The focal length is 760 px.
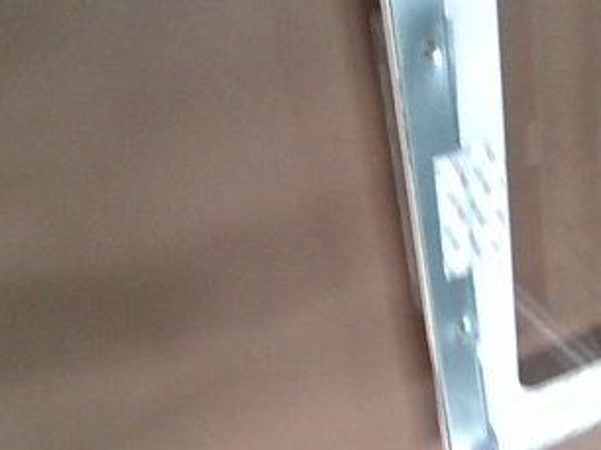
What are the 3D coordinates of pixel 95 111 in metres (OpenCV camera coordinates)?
(-0.069, -0.038, 0.267)

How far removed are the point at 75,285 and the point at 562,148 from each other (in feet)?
0.713

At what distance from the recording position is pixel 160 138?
27.8cm

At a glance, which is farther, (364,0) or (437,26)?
(364,0)

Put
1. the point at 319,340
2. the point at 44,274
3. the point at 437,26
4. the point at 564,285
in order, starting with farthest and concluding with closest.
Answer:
the point at 564,285
the point at 319,340
the point at 44,274
the point at 437,26

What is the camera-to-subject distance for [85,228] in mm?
281

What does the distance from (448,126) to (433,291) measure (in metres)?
0.067

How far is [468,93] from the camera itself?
0.894 feet

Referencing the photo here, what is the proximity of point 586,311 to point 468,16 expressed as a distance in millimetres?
196

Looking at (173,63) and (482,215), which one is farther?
(482,215)

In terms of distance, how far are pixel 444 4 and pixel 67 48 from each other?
12.3cm

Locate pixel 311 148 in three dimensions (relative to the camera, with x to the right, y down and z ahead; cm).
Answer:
(0.5, -2.9, 30.0)

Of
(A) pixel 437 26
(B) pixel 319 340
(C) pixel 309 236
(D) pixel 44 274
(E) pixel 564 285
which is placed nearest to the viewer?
(A) pixel 437 26

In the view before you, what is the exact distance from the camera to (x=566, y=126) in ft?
1.110

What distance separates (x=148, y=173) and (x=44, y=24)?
0.193 feet

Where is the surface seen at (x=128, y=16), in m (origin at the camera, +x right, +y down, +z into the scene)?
(-0.055, -0.067, 0.260)

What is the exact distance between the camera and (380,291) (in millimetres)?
337

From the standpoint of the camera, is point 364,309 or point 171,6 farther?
point 364,309

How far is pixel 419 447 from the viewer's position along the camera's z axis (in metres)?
0.382

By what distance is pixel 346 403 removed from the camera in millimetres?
355

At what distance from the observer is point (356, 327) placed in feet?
1.114

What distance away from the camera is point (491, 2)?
0.860 feet

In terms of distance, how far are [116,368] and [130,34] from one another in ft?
0.421
